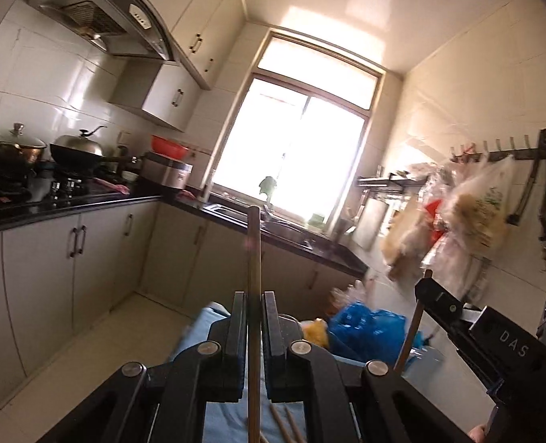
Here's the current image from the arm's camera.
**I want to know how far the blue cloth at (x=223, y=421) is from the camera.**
29.3 cm or so.

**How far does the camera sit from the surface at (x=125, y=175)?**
I'd say 142.6 cm.

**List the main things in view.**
Cabinets, countertop, window, pots, plastic bags, wooden stick, black gripper

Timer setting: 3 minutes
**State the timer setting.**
3 minutes

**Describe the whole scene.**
This is a kitchen with pale cabinets, a dark countertop running along the walls and a bright window. Pots and pans sit at the left, and plastic bags hang from a rack on the right wall. Black gripper parts and a wooden stick are in the foreground.

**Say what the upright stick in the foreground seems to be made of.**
It seems to be made of wood.

